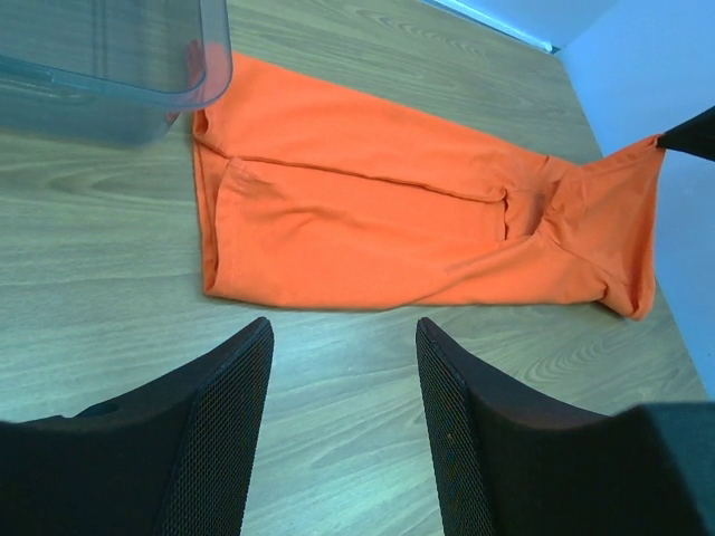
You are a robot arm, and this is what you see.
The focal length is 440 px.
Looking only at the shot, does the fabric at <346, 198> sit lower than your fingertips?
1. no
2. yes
1

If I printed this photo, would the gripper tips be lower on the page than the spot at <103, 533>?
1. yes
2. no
2

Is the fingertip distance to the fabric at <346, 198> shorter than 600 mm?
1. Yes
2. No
1

